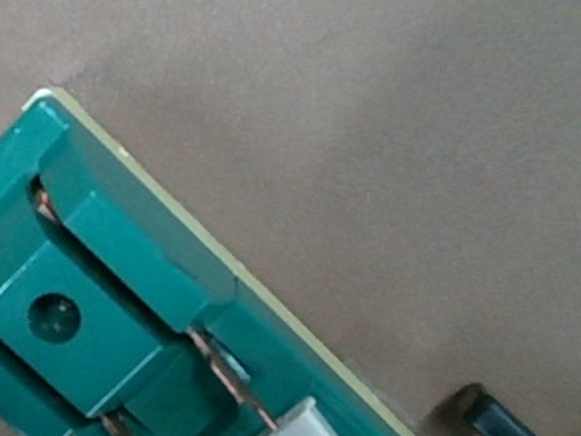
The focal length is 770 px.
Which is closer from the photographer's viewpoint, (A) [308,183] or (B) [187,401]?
(B) [187,401]

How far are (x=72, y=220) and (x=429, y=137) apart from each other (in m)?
0.085

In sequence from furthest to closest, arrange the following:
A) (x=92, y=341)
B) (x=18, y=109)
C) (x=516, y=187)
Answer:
(x=516, y=187) > (x=18, y=109) > (x=92, y=341)

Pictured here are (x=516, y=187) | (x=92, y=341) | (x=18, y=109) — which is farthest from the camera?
(x=516, y=187)

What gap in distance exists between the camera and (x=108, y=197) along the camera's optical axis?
0.119m

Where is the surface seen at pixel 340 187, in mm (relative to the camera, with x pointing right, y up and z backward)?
(10, 7, -171)

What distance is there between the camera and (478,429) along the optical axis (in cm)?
16.8

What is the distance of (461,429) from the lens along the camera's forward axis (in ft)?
0.605

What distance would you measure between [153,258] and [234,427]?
3.7 centimetres

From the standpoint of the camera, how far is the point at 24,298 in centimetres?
11.7

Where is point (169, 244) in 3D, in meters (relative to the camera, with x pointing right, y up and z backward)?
(-0.020, -0.004, -0.127)

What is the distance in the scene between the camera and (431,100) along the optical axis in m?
0.171

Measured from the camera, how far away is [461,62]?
171 mm

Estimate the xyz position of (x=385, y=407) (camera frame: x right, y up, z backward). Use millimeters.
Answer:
(21, -43, -179)

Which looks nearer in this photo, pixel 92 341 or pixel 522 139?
pixel 92 341

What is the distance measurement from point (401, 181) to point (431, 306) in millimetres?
29

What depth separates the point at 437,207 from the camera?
0.175 metres

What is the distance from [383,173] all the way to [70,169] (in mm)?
73

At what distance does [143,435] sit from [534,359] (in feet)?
0.313

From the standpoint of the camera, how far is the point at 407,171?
17.3cm

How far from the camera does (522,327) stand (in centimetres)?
18.3

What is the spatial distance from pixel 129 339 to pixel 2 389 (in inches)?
0.90

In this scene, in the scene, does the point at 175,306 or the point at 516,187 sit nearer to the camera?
the point at 175,306
